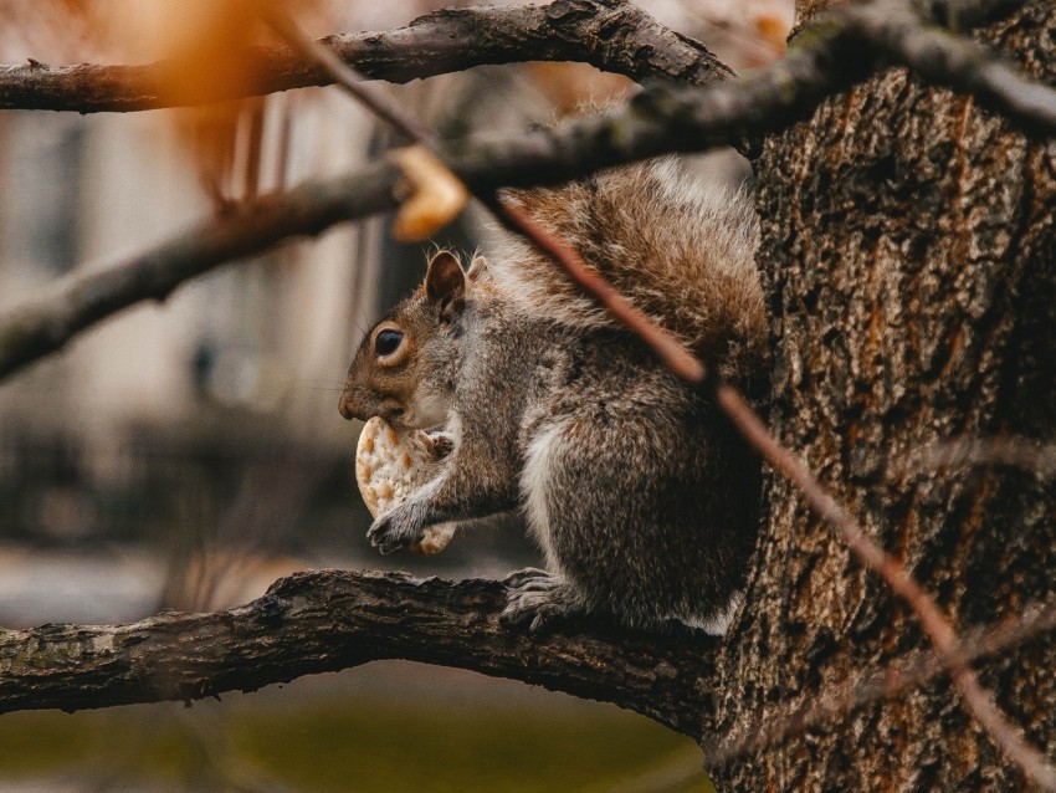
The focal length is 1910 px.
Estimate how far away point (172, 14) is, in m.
0.290
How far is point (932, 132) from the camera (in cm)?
43.8
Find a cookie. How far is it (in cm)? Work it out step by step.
Pixel: (400, 474)
Endpoints: (373, 418), (437, 552)
Apparent size = √((437 − 373)² + (552 − 418)²) = 148 px
Physical size ≈ 5.2 cm
Depth = focal length × physical size / apparent size = 1910 × 5.2 / 148 = 67.1 cm
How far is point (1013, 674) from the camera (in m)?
0.440
